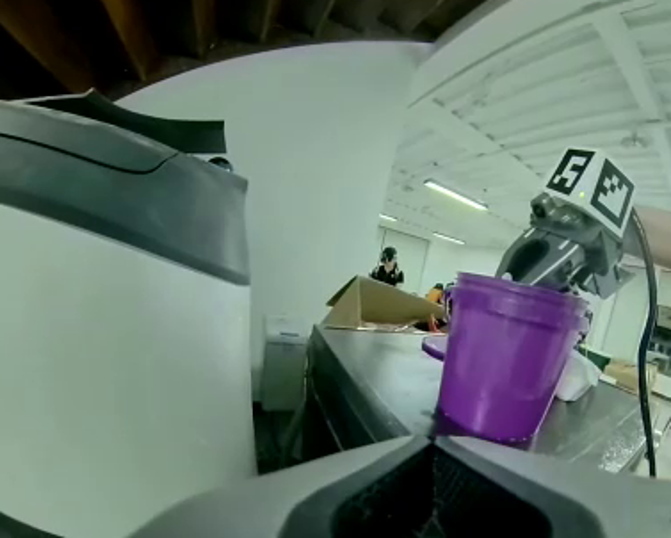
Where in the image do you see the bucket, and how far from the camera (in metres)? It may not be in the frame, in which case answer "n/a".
(504, 364), 0.204 metres

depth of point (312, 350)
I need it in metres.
Estimated at 0.554 metres.

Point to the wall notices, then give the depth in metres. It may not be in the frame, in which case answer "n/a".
n/a

